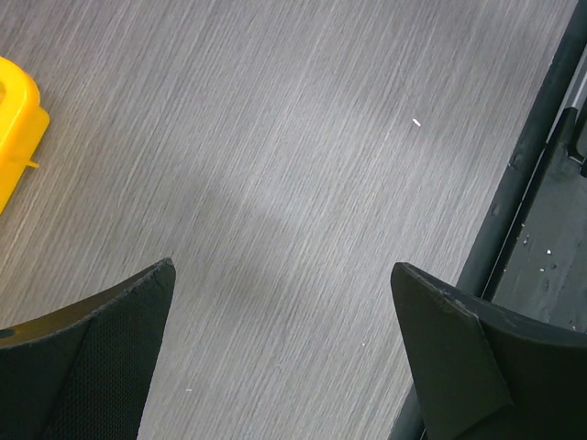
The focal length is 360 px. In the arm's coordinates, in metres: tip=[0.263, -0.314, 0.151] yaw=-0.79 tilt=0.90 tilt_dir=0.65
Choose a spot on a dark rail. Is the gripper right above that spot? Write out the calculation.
Dark rail: pixel (532, 174)
Spot straight below the gripper: (259, 247)
Error right in the image ≈ 0.259 m
Error up in the image ≈ 0.065 m
Image right, in the arm's axes = (cos(yaw), sin(yaw)) = (cos(-0.79), sin(-0.79)) = (0.704, -0.710)
Image up, in the arm's axes = (-sin(yaw), cos(yaw)) = (0.710, 0.704)
Move = error right × image right + error up × image up = 0.259 × (0.704, -0.710) + 0.065 × (0.710, 0.704) = (0.228, -0.138) m
Target = tip + move = (0.263, -0.314) + (0.228, -0.138) = (0.491, -0.452) m
Length of the move = √(0.228² + (-0.138)²) = 0.267 m
Lined up (within 0.02 m)? 0.267 ≥ 0.02, so no
